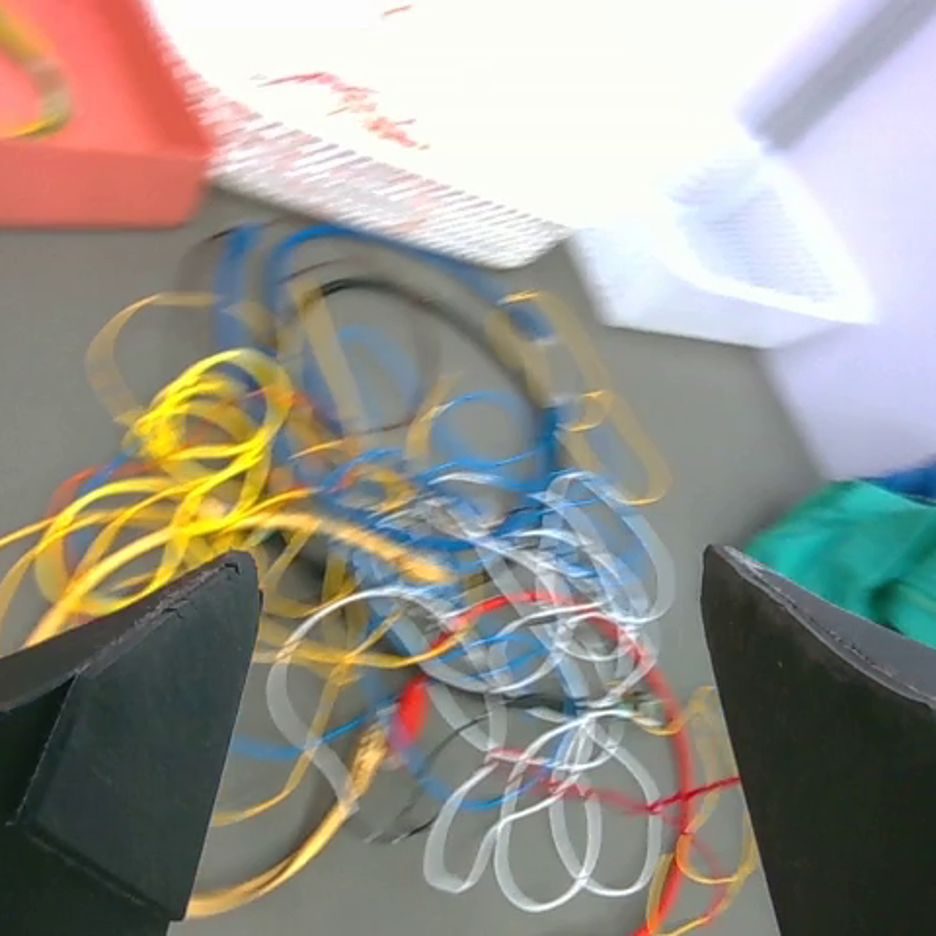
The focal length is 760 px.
Determine if the end effector, advanced 100 mm along its pointing direction, would still be short of the small orange box seen at (125, 160).
Yes.
Lateral offset direction of the small orange box seen at (125, 160) relative to the TCP: left or right? Tell me briefly.
Relative to my fingers, the small orange box seen at (125, 160) is on my left.
